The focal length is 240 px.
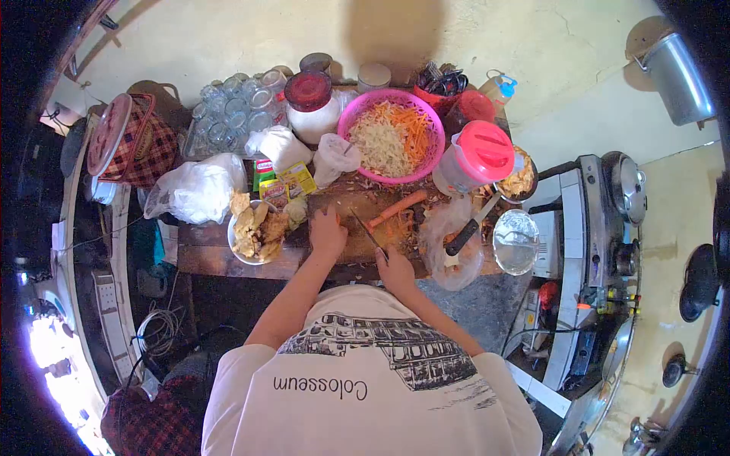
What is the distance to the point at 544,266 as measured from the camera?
1.268 m

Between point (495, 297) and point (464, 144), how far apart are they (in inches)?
51.66

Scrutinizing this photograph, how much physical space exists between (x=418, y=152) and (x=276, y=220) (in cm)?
39.5

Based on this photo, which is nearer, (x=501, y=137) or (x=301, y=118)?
(x=501, y=137)

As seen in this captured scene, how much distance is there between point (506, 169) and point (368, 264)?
38.7cm

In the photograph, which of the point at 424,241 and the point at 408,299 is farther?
the point at 424,241

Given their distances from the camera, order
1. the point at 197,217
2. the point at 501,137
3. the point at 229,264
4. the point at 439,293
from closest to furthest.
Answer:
the point at 501,137
the point at 197,217
the point at 229,264
the point at 439,293

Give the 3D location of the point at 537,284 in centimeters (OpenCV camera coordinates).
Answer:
(113.3, 38.6, 131.0)

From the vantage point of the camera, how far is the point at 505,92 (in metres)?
0.489

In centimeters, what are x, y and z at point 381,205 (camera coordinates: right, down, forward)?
(1.8, -6.0, 57.8)

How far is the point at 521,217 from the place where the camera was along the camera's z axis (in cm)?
56.4

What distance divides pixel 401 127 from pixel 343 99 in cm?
16.7

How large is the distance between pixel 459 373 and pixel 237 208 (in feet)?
1.834

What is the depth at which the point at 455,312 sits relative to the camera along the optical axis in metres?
1.327

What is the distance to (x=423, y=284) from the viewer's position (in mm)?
1296

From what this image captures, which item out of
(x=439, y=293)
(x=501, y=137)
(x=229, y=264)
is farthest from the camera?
(x=439, y=293)

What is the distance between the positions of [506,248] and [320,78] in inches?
26.96

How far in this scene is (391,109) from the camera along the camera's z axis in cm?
56.7

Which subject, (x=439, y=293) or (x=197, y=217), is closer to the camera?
(x=197, y=217)

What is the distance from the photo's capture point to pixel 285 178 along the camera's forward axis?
557 mm

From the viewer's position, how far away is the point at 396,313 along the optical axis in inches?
15.20

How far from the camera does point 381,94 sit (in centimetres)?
55.0

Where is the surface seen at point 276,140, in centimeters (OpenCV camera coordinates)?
(-21.7, -19.7, 46.1)
